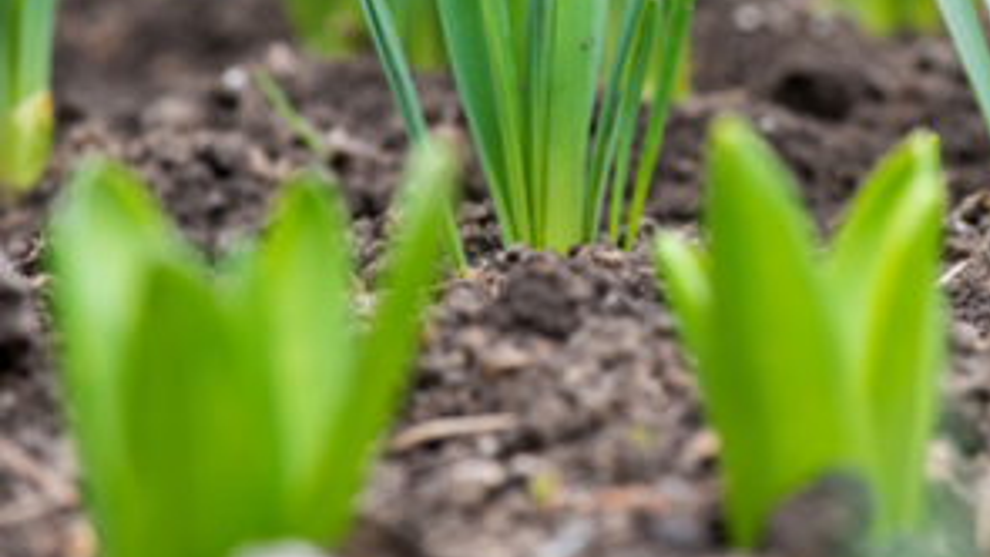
The straight-line distance between the twig on soil near (451, 431) and the surface at (776, 370) is 85mm.
The z-distance from the camera to the twig on soil near (451, 431) is 550mm.
The depth at the plant stem near (538, 88) is 662mm.
In this image, the surface at (833, 98) is behind the surface at (18, 397) by roughly 324mm.
Measured from the camera, the surface at (776, 370) is 501mm away.
